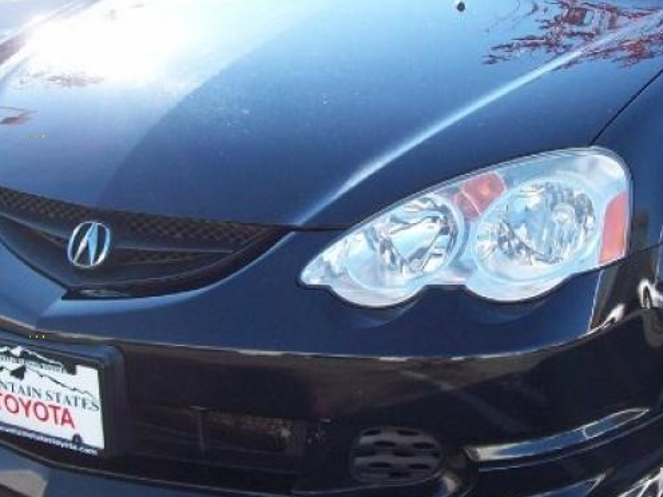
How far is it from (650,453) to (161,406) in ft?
3.06

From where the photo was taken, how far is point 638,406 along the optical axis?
273 cm

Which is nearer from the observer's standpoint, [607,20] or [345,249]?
[345,249]

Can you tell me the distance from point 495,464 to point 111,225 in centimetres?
84

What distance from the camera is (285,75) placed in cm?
310

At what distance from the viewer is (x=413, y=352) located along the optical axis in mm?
2525

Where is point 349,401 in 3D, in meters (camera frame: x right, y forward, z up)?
(0.03, 2.55, -0.26)

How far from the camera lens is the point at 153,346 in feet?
8.53

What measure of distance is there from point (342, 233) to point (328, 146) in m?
0.24

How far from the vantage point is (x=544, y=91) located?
2.91 metres

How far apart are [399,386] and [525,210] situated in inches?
16.1

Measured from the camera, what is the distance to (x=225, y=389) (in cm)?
258

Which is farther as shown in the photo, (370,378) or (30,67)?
(30,67)

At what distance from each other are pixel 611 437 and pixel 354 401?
1.65 feet

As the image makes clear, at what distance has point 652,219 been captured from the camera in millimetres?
2725

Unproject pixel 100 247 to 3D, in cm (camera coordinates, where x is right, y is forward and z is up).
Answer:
(-43, 276, 0)

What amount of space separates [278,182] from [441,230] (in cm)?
32

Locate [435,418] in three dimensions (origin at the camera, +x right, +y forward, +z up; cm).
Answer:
(18, 255, -30)

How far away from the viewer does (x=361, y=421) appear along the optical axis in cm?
256

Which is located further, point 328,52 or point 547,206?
point 328,52

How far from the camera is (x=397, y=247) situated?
8.62ft
